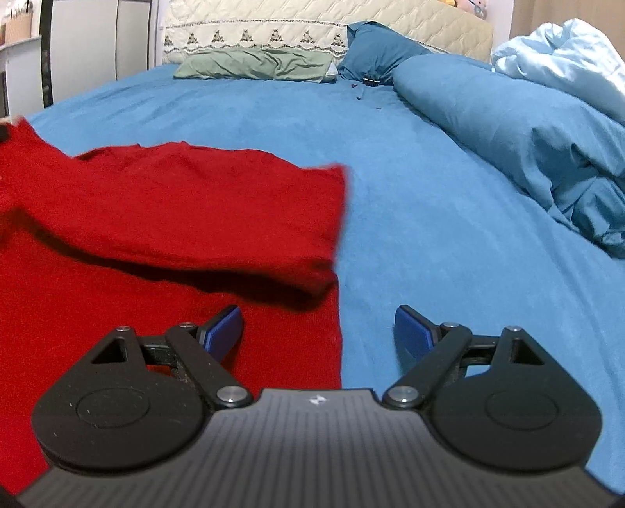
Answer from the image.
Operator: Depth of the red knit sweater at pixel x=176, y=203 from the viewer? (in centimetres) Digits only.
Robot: 19.9
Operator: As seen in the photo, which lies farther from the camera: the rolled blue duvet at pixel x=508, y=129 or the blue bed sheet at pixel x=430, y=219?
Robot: rolled blue duvet
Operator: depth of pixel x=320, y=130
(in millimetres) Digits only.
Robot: 422
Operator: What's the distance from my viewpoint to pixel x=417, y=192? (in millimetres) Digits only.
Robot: 275
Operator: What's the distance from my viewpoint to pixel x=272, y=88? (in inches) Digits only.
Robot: 30.1
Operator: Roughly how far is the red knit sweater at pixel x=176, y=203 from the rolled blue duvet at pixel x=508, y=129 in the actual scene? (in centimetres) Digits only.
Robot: 41.0
